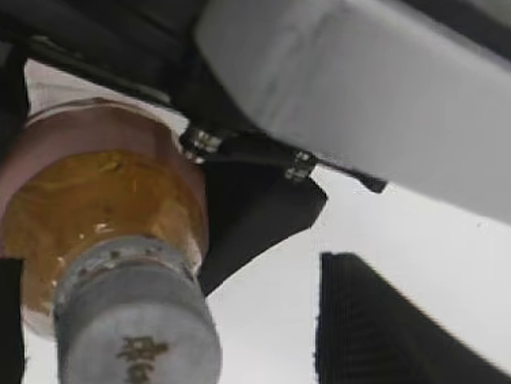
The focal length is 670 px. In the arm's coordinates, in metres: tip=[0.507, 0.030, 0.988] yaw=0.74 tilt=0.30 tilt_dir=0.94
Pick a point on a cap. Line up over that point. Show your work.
Cap: at (140, 360)
Going straight down, the gripper lands at: (176, 309)
Gap right in the image ≈ -0.008 m
Gap up in the image ≈ -0.005 m
Image right, in the arm's axes = (cos(yaw), sin(yaw)) = (cos(0.74), sin(0.74)) = (0.738, 0.674)
Image up, in the arm's axes = (-sin(yaw), cos(yaw)) = (-0.674, 0.738)
Move = gap right × image right + gap up × image up = -0.008 × (0.738, 0.674) + (-0.005) × (-0.674, 0.738) = (-0.003, -0.009) m
Goal = tip + move = (0.507, 0.030) + (-0.003, -0.009) = (0.504, 0.021) m
Length of the move = √((-0.003)² + (-0.009)²) = 0.009 m
Lined up already (within 0.02 m)? 0.009 < 0.02, so yes
